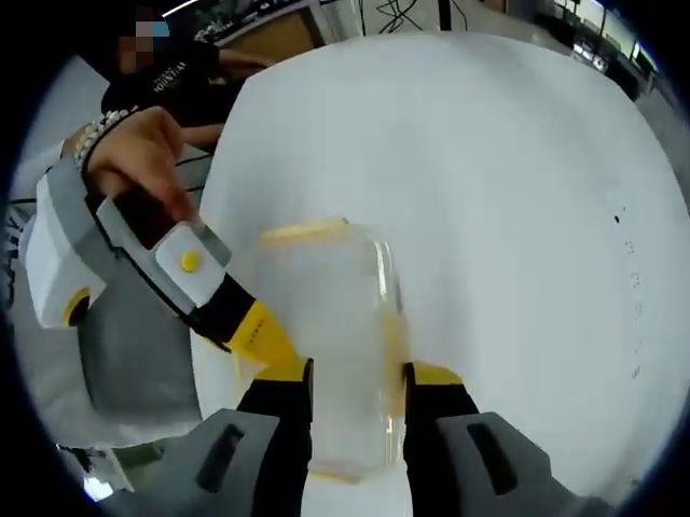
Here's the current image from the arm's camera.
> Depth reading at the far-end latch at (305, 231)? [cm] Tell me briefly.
About 22.8 cm from the camera.
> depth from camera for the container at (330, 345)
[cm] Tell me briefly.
Estimated at 19.8 cm.
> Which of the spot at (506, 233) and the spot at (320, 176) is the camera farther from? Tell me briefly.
The spot at (320, 176) lies farther out.
